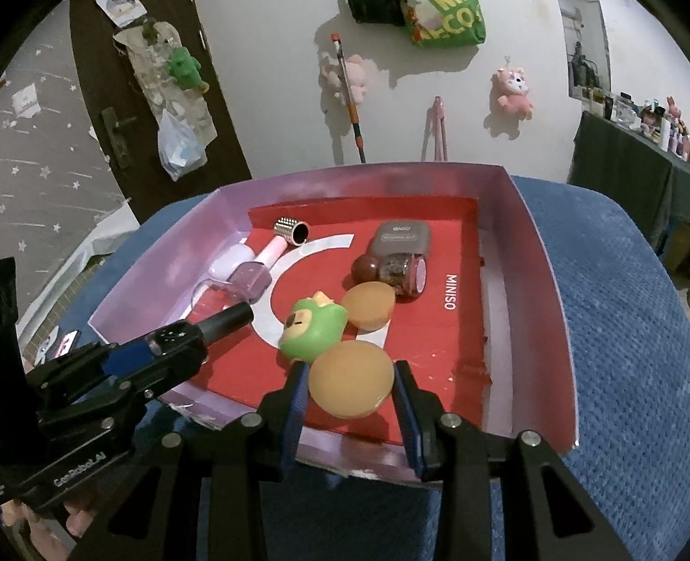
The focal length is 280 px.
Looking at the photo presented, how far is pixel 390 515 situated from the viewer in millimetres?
96

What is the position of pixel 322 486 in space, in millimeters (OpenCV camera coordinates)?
(-12, 107, 114)

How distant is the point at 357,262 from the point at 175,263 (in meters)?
0.198

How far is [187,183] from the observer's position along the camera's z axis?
1008mm

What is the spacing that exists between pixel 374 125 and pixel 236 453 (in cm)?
138.7

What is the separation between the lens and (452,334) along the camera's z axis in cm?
16.4

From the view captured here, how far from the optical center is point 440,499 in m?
0.097

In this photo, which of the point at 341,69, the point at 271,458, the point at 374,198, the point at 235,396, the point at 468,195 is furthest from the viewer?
the point at 341,69

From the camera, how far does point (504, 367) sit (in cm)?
13.7

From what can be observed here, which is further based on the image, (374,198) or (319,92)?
(319,92)

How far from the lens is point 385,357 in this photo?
4.53 inches

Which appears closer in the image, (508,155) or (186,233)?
(186,233)

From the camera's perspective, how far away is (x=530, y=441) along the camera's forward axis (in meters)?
0.058

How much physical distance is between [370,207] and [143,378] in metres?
0.236

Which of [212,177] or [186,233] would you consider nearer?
[186,233]

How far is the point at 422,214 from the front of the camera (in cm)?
25.1

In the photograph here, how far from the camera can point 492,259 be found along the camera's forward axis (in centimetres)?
20.2

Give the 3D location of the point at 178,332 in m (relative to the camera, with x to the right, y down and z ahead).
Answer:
(-0.100, 0.029, 0.142)

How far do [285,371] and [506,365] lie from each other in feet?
0.461

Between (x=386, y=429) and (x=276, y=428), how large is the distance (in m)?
0.079

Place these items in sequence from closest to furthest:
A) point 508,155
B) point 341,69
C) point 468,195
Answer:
point 468,195 < point 341,69 < point 508,155

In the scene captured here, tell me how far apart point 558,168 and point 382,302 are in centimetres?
151.6

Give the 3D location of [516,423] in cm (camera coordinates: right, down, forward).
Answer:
(8.7, 7.1, 10.6)
